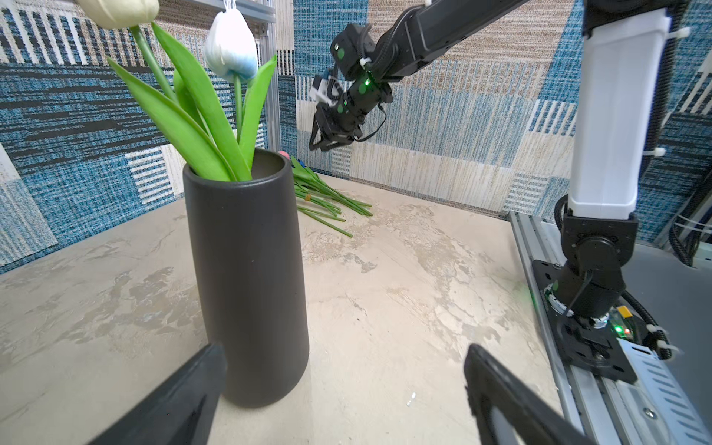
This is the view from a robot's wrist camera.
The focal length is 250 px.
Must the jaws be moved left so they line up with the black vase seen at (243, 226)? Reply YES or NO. YES
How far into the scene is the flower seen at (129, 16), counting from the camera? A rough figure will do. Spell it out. thirteen centimetres
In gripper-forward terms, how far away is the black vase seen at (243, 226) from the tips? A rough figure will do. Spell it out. eight centimetres
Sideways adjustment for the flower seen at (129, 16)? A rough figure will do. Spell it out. eleven centimetres to the left
